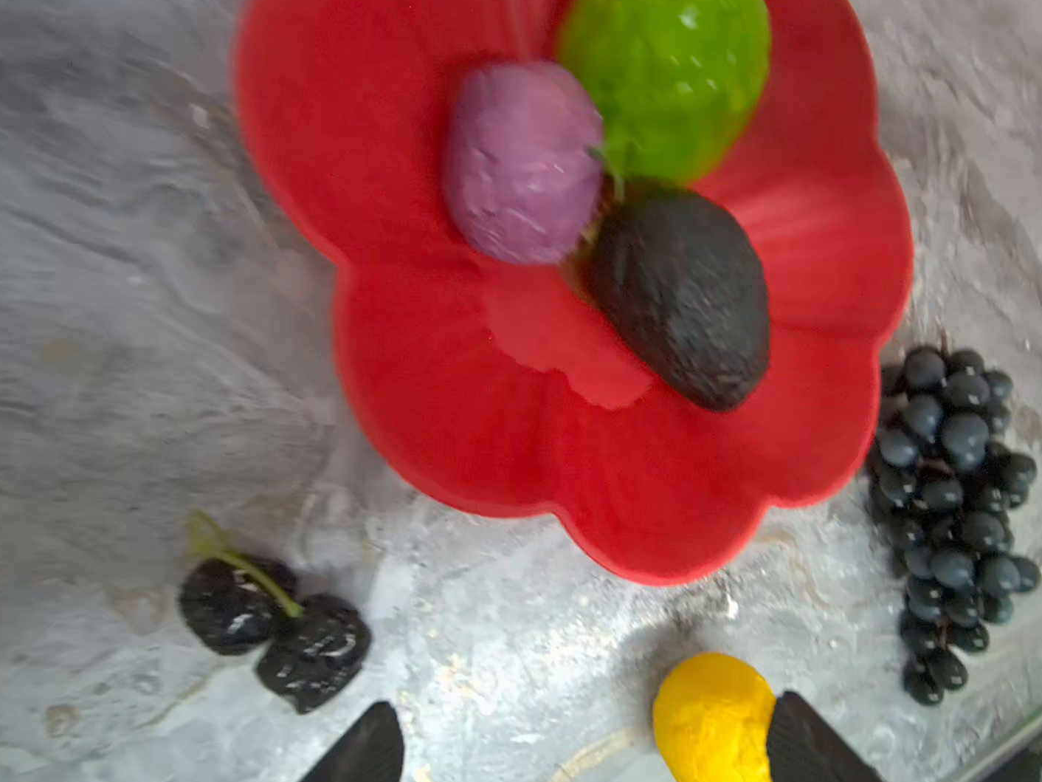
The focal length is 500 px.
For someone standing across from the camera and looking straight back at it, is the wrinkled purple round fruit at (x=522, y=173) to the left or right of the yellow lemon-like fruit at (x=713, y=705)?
right
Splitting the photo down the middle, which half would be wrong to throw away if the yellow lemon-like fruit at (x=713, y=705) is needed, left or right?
right
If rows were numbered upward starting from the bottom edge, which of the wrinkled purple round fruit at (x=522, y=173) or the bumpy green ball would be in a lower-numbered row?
the wrinkled purple round fruit
